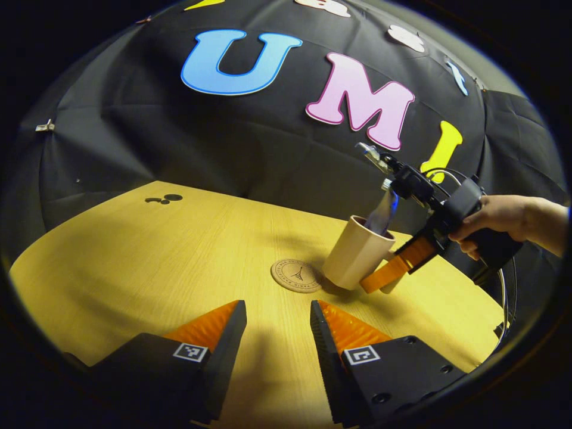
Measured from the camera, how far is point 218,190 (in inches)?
23.48

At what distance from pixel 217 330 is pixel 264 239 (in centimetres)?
30.4

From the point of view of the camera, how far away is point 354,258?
24.9cm

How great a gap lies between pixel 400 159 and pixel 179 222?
0.715 m

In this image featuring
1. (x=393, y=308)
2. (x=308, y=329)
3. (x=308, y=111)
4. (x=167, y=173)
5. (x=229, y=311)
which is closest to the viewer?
(x=229, y=311)

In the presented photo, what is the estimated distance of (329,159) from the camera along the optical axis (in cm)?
56.4

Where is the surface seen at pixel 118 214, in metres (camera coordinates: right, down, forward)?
(-0.352, -0.002, 0.285)

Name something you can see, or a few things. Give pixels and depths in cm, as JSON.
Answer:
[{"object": "desktop", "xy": [152, 262], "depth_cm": 21.4}, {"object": "beige cup", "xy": [354, 254], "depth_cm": 24.8}, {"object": "round cork coaster", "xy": [297, 275], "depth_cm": 29.0}, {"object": "toothpaste", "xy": [381, 213], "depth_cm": 25.3}]

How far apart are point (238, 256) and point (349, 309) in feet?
0.661

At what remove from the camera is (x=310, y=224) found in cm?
55.7

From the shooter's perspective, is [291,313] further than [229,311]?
Yes

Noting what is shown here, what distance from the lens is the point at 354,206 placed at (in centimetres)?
66.9

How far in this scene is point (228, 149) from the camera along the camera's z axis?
51.7cm

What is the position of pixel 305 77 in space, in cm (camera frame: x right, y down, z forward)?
(5.8, -44.9, 41.1)

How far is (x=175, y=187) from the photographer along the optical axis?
536 mm

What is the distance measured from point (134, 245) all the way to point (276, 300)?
0.239 meters

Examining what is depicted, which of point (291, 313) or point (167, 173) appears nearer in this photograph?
point (291, 313)

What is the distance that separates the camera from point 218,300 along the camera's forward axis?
199mm
